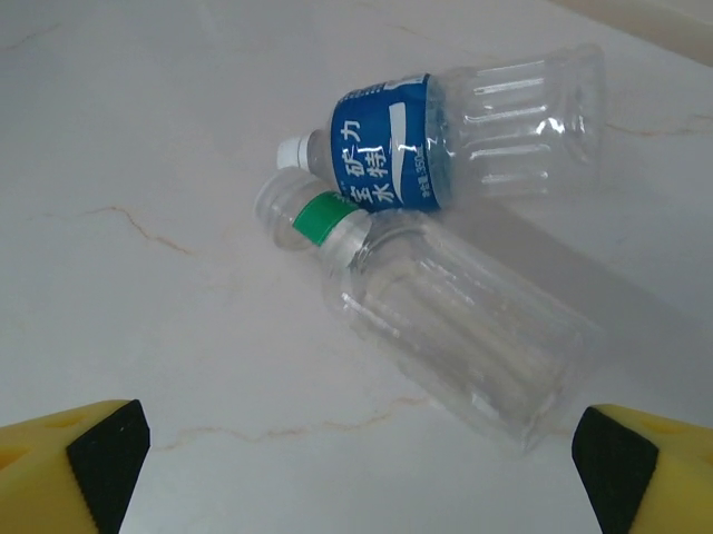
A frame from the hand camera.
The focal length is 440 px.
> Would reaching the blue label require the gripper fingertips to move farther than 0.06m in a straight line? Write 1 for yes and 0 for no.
1
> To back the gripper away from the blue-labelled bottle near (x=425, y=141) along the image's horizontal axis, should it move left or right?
left
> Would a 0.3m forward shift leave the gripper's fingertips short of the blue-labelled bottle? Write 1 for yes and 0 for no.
0
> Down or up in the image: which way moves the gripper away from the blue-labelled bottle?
down
